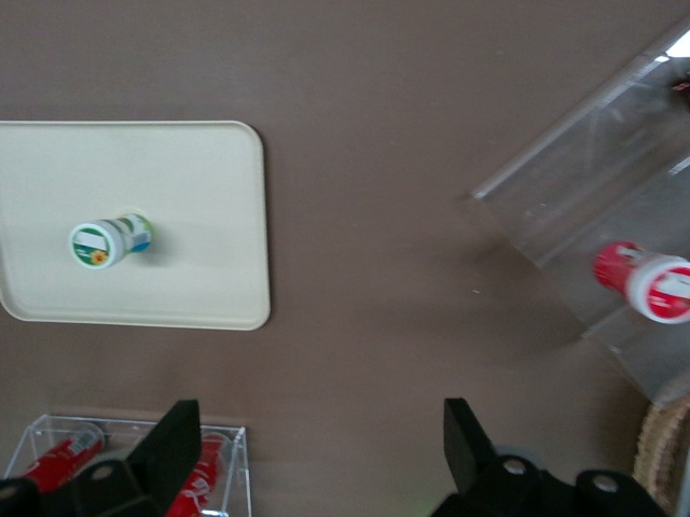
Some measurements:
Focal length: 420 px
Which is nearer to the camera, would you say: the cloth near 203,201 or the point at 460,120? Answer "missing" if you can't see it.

missing

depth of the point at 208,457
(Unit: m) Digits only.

0.576

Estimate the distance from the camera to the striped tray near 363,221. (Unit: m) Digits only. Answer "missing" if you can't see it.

missing

